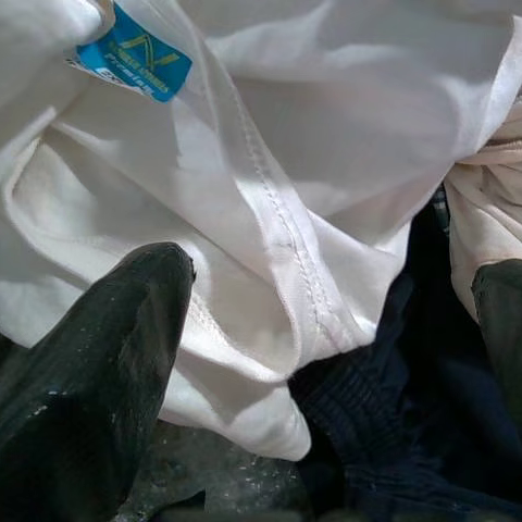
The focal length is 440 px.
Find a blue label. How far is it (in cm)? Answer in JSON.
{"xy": [132, 51], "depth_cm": 12.9}
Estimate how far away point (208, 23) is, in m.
0.125
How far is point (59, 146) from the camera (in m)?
0.144
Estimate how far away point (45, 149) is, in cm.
14.3
